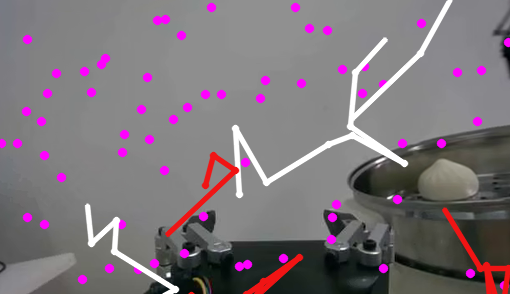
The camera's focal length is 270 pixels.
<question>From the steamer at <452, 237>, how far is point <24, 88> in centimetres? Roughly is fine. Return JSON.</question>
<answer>{"estimate_cm": 86}</answer>
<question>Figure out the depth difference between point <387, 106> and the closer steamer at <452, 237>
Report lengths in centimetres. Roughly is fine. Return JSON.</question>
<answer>{"estimate_cm": 40}</answer>
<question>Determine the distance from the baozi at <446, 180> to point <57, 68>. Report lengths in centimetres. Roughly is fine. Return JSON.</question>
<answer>{"estimate_cm": 82}</answer>
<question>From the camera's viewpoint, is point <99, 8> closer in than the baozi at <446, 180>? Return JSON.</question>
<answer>{"estimate": false}</answer>
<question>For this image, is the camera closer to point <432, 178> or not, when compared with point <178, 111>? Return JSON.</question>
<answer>{"estimate": true}</answer>
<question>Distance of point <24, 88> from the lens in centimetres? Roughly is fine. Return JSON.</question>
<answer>{"estimate_cm": 64}</answer>
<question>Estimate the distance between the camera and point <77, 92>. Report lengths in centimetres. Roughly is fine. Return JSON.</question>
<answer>{"estimate_cm": 64}</answer>
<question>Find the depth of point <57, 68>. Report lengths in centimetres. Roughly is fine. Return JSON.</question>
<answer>{"estimate_cm": 64}</answer>
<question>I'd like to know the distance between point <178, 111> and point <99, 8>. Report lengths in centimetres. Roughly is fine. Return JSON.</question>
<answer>{"estimate_cm": 29}</answer>
